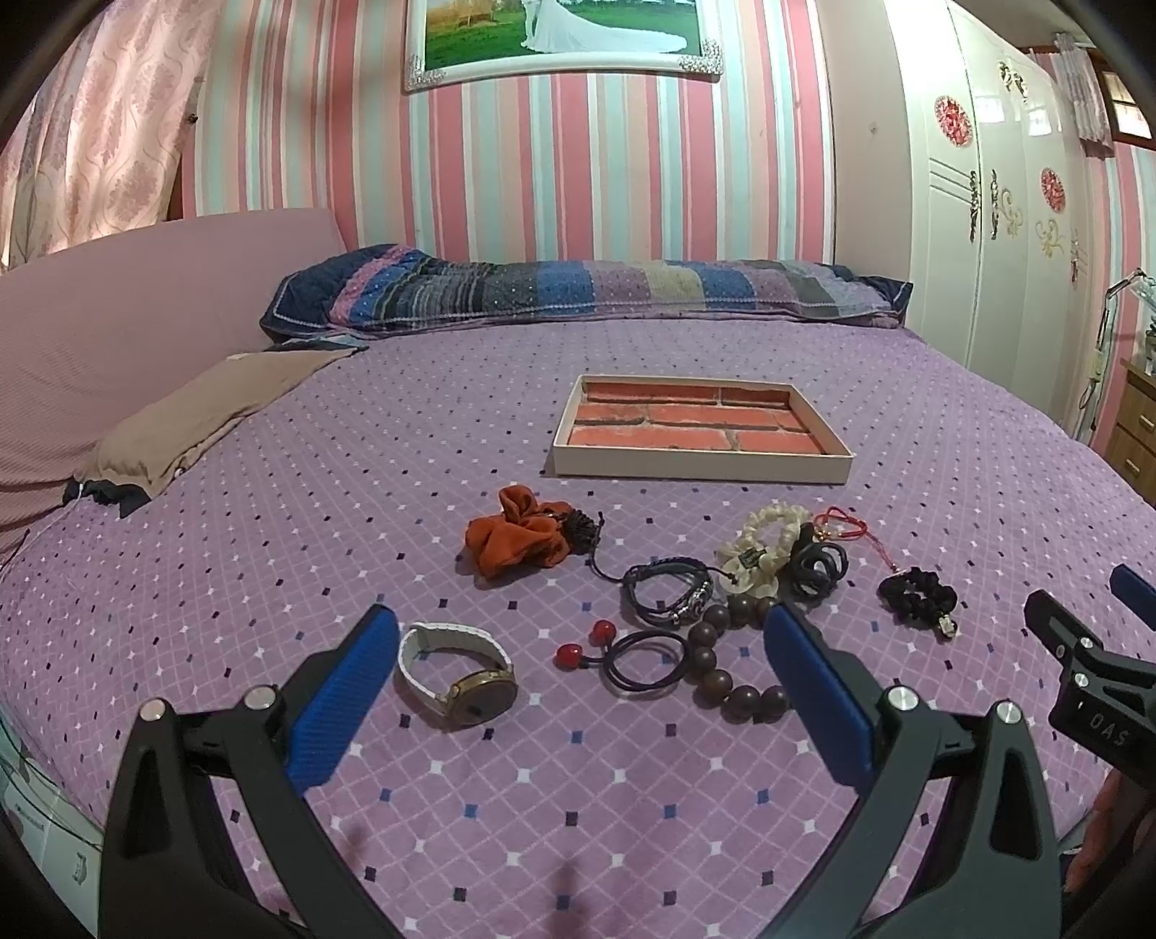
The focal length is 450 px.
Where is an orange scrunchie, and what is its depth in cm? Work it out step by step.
Pixel: (519, 536)
Edges: (465, 539), (559, 521)
Apparent size = √((559 − 465)² + (539 − 521)²) = 96 px
Real size ≈ 7.3 cm
Depth = focal length × real size / apparent size = 450 × 7.3 / 96 = 34.2 cm
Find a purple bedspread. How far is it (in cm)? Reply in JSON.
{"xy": [592, 813], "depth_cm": 18.3}
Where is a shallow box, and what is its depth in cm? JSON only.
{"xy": [623, 425], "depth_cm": 58.2}
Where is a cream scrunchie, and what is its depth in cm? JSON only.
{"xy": [756, 581], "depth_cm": 30.2}
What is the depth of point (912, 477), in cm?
44.3
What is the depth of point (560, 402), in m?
0.662
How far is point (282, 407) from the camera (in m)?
0.738
